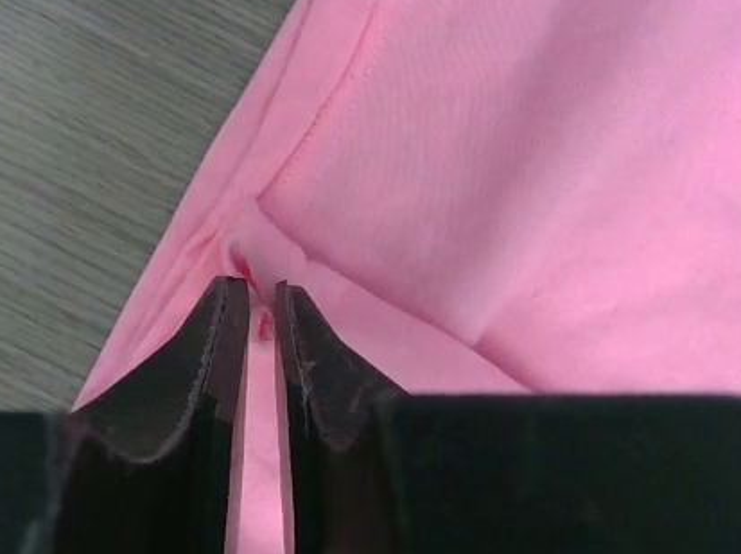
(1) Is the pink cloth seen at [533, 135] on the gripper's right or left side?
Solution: right
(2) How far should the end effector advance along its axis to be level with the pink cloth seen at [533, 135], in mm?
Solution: 38 millimetres
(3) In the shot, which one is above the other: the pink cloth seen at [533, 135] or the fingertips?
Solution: the pink cloth seen at [533, 135]
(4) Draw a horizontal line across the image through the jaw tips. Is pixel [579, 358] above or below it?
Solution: below
